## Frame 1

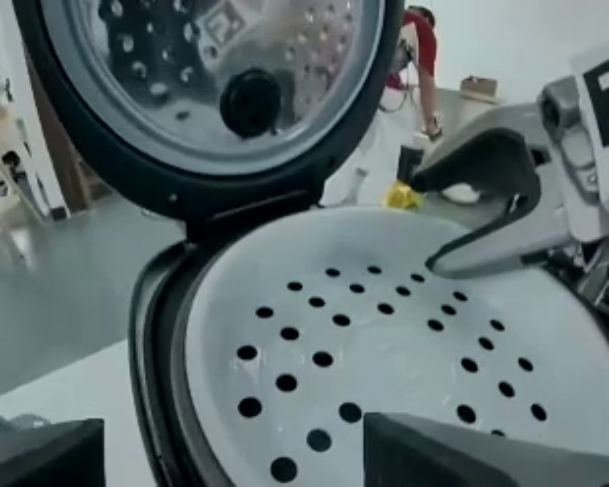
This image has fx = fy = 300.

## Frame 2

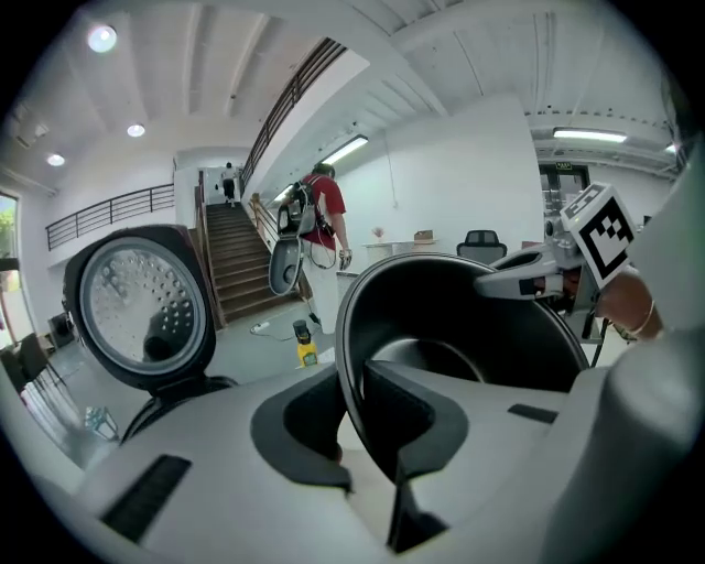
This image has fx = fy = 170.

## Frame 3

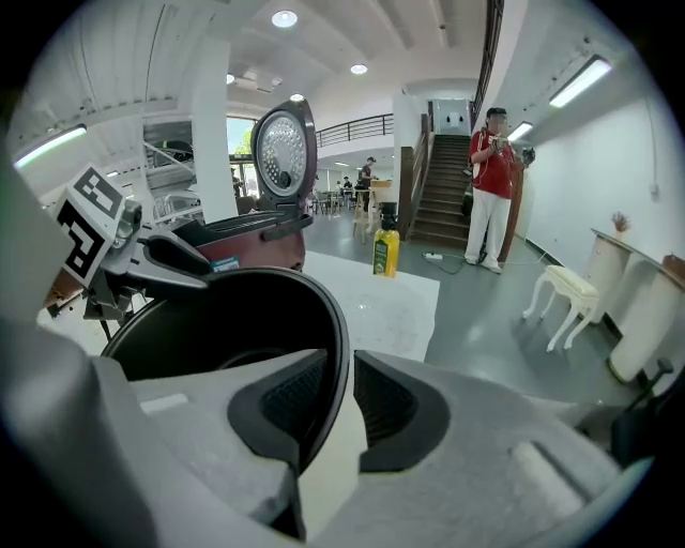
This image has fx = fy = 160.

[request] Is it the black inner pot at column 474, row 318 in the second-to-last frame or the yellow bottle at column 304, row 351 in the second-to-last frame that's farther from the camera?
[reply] The yellow bottle, by depth.
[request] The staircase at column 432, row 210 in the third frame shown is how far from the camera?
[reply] The camera is 235.9 centimeters from the staircase at column 432, row 210 in the third frame shown.
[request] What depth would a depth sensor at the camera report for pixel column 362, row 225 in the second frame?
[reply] It's roughly 297.5 centimeters from the lens.
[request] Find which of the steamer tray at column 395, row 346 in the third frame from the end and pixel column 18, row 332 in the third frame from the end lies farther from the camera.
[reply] Looks like pixel column 18, row 332 in the third frame from the end.
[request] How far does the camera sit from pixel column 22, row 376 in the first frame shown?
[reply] Pixel column 22, row 376 in the first frame shown sits about 76.0 centimeters away.
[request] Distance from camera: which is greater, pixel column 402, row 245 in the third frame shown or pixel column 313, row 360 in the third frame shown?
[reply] Pixel column 402, row 245 in the third frame shown is deeper.
